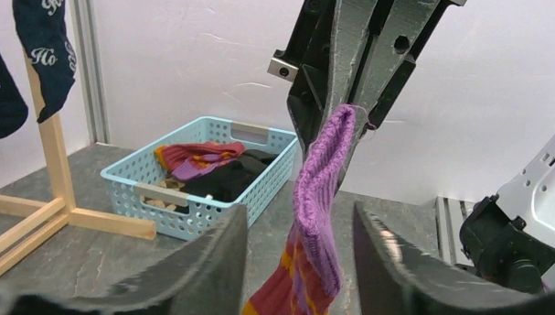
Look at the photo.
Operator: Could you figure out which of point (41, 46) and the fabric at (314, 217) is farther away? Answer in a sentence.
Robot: It would be point (41, 46).
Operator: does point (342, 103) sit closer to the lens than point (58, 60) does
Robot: yes
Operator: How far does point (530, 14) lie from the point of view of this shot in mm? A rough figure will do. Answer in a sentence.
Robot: The depth is 574 millimetres.
